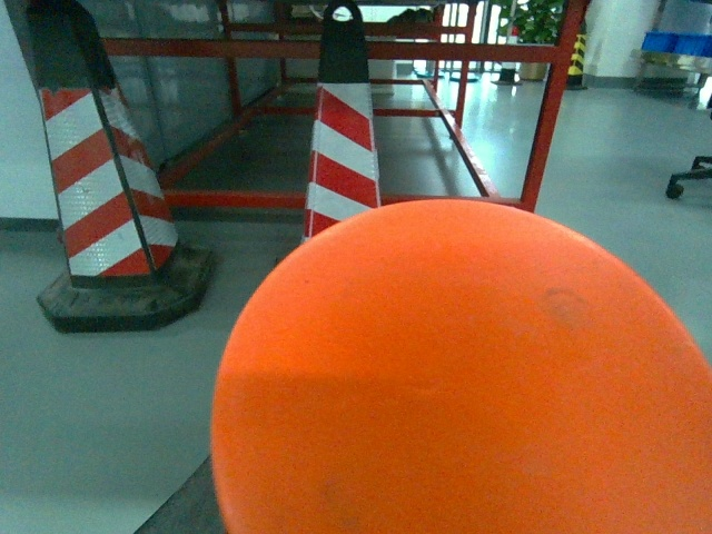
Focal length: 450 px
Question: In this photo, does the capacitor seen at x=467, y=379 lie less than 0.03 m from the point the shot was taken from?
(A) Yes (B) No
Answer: B

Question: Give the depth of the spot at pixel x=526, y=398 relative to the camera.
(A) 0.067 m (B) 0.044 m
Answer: A

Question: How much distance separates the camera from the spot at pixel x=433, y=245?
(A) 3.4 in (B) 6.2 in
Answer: A

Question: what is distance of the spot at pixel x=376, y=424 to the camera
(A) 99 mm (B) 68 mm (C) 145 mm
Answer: B

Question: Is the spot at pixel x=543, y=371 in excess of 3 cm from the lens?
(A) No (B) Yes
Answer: B

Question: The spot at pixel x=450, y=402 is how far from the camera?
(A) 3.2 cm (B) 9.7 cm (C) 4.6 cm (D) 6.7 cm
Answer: D

